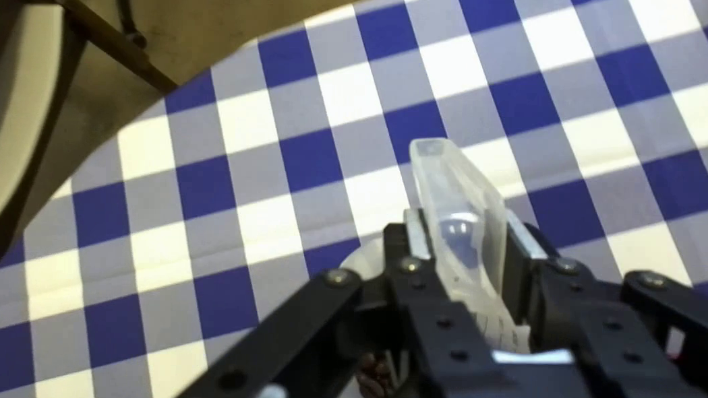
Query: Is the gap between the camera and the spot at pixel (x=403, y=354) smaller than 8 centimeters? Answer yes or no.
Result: No.
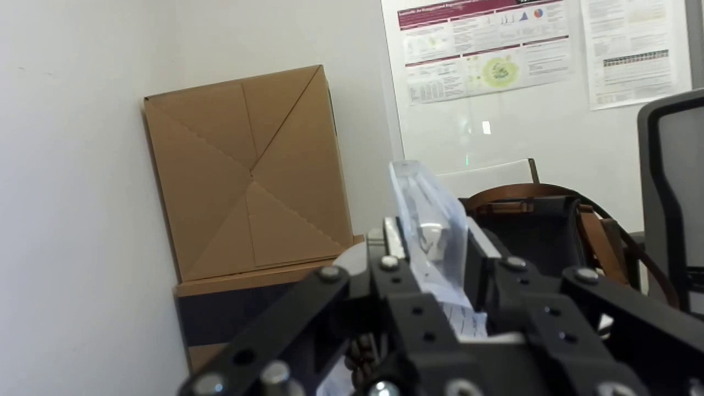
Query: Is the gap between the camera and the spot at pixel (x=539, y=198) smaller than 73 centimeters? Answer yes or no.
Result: No.
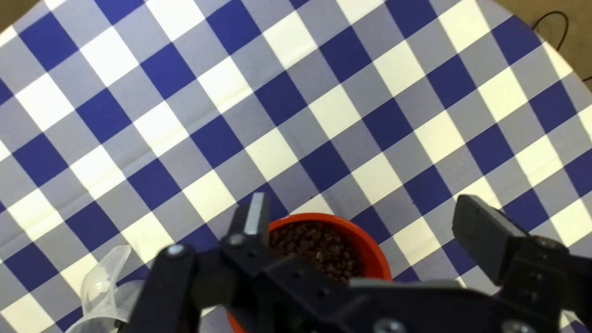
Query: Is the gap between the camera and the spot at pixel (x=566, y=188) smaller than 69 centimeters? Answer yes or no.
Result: Yes.
